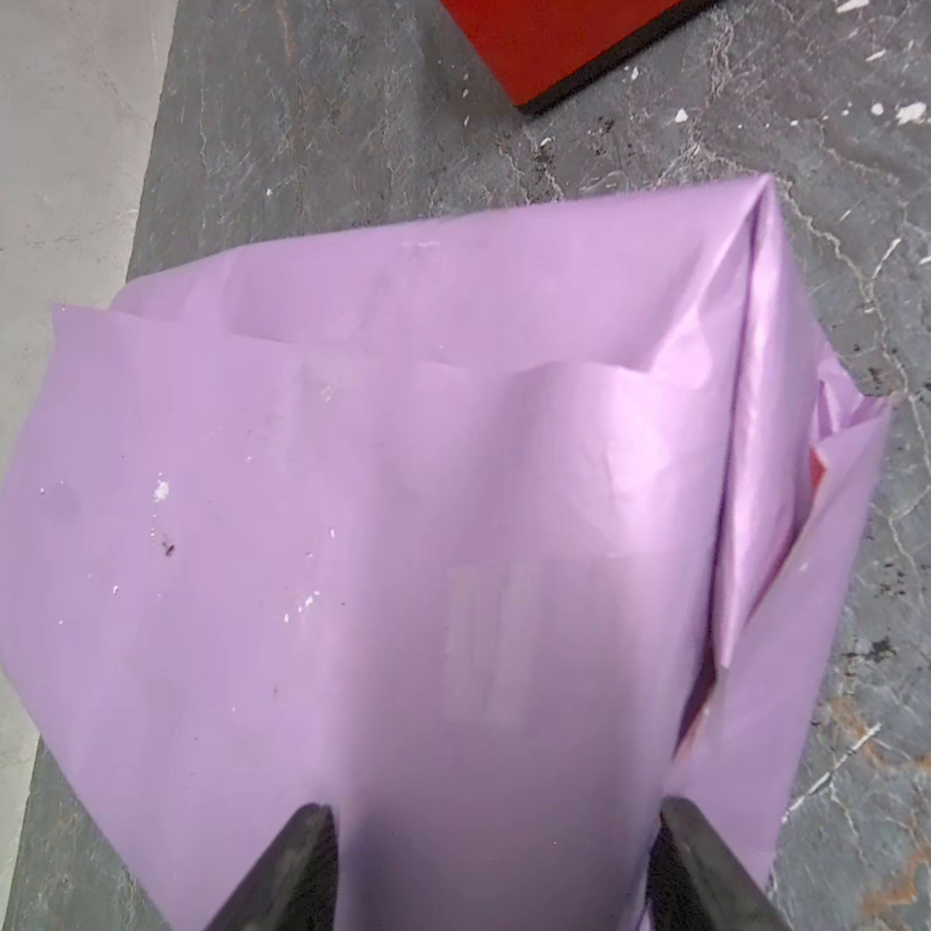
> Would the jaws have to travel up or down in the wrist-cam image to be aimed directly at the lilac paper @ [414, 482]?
Up, in the camera frame.
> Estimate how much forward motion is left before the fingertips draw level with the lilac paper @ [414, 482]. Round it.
1 inch.
